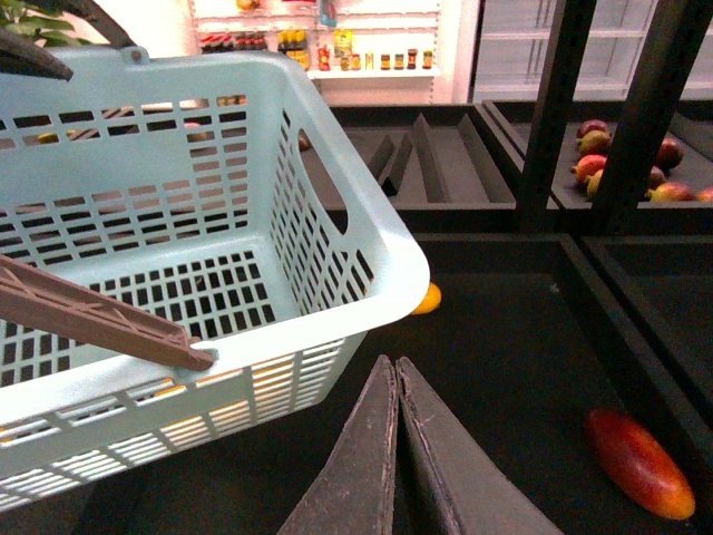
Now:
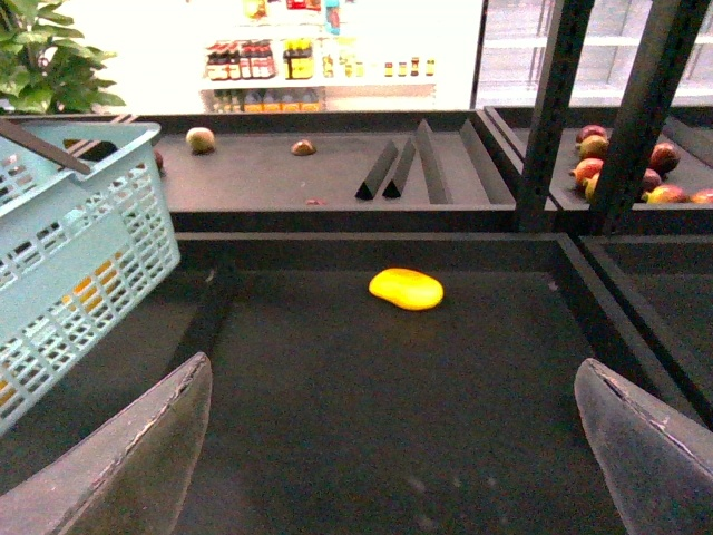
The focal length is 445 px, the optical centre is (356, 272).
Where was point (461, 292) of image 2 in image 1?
[460, 295]
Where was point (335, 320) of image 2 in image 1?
hidden
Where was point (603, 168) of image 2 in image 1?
[606, 167]
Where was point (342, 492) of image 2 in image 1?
hidden
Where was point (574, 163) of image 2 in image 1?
[575, 159]
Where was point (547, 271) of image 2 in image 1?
[548, 272]
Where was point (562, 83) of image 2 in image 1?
[565, 77]
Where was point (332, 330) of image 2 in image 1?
hidden
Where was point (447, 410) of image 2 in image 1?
hidden
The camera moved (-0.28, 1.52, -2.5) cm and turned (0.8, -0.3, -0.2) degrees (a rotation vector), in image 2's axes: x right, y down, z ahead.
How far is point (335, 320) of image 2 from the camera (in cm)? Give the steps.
In image 1: hidden, so can't triangulate
Depth by eye ≈ 72.4 cm
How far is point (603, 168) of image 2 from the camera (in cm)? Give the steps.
In image 1: (606, 167)
Lens distortion: small
With the camera's turn undone = (606, 167) rotated by (-0.8, 0.3, 0.2) degrees = (609, 174)
Parallax in x = 609 - 603 = 6 px, too small to triangulate
Depth by eye ≈ 78.4 cm
